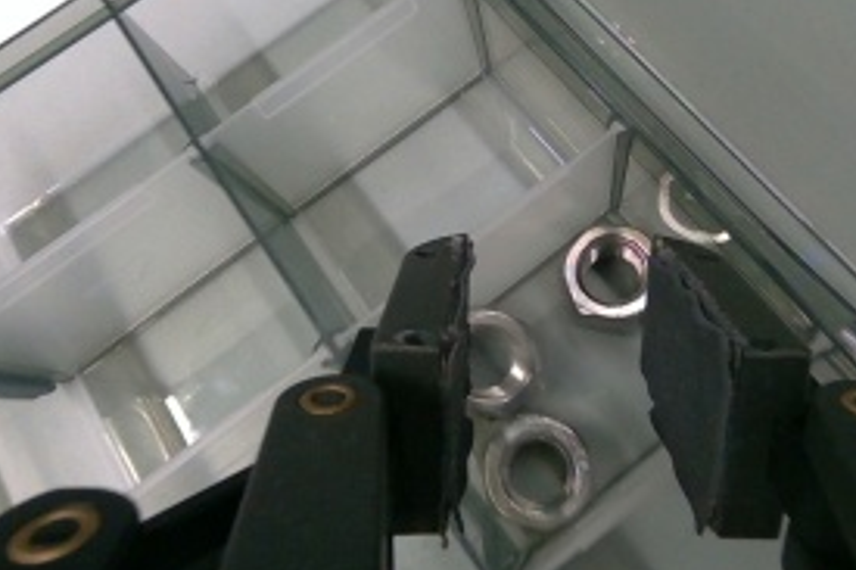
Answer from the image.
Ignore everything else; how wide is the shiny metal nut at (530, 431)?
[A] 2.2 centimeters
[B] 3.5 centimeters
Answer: A
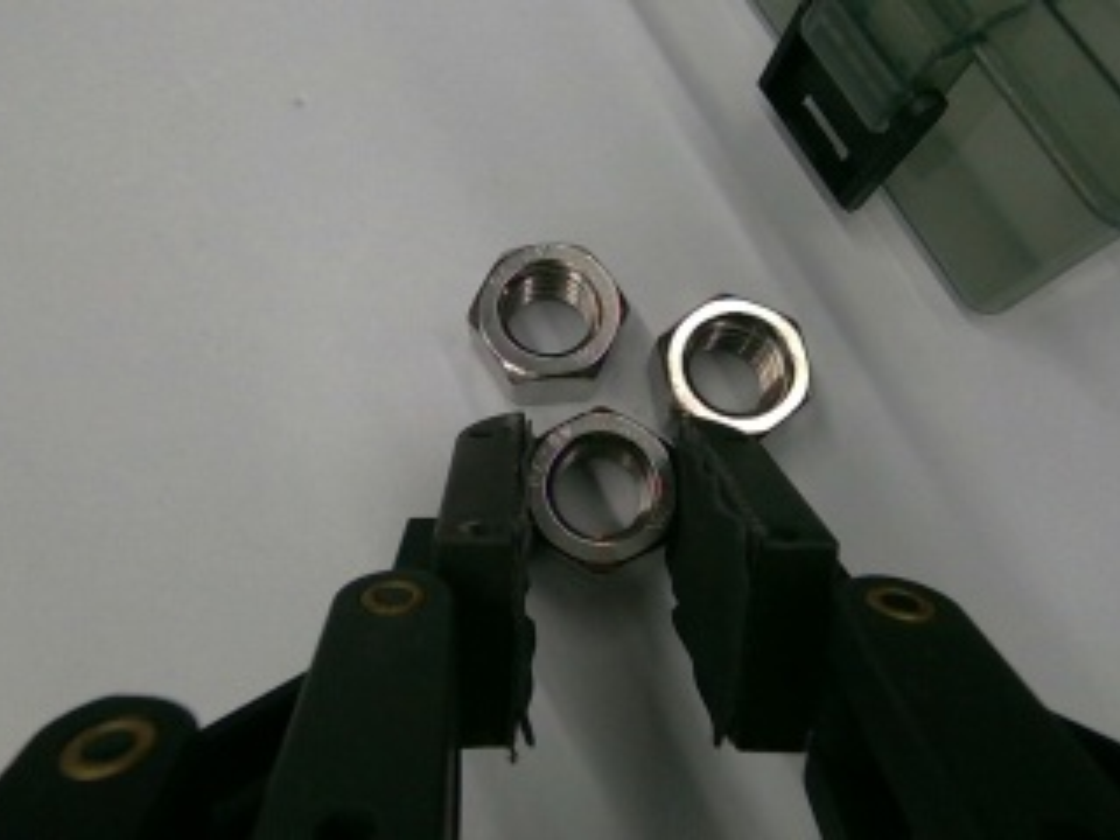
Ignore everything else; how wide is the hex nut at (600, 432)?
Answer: 1.8 centimeters
